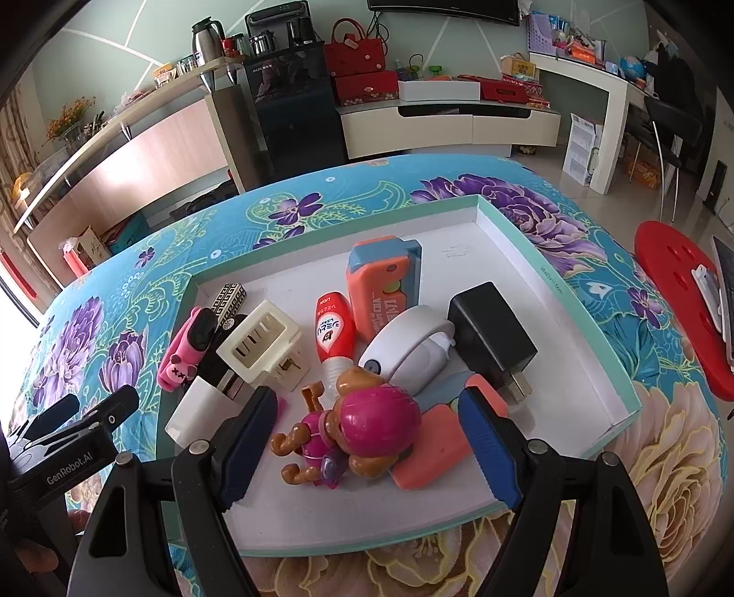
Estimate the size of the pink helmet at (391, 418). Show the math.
True size ≈ 3.3 cm
Edges: (340, 427), (421, 414)
Apparent size = √((421 − 340)² + (427 − 414)²) = 82 px
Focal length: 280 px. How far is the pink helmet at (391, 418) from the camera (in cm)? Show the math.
Depth = focal length × true size ÷ apparent size = 280 × 3.3 ÷ 82 = 11.3 cm
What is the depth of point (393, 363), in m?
0.130
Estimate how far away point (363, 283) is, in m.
0.142
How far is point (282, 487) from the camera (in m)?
0.138
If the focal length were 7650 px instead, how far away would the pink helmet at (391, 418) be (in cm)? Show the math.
Depth = focal length × true size ÷ apparent size = 7650 × 3.3 ÷ 82 = 307.9 cm
